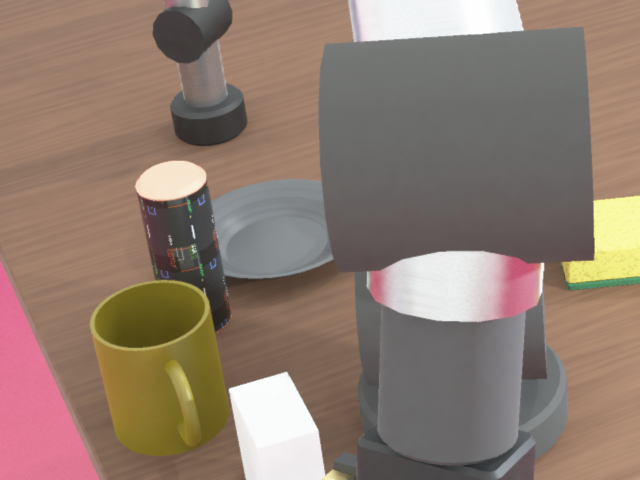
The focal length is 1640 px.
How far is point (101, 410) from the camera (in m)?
1.21
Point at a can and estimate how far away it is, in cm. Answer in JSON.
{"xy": [184, 232], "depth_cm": 121.3}
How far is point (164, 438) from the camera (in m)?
1.15
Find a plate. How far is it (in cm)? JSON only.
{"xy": [272, 229], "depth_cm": 138.4}
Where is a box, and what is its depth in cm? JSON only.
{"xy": [276, 431], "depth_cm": 104.0}
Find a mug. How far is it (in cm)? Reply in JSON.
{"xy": [163, 378], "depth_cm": 112.0}
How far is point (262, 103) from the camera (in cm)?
158.7
